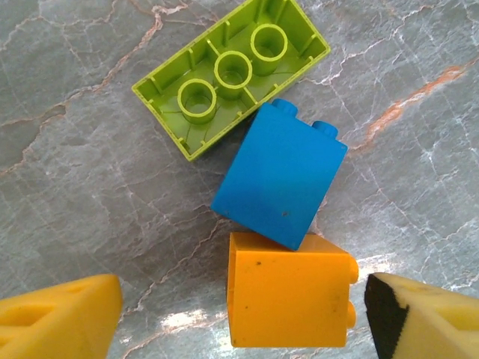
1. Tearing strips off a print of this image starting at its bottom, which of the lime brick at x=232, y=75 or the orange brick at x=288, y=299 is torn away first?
the orange brick
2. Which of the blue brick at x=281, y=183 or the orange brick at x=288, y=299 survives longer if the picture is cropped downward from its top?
the orange brick
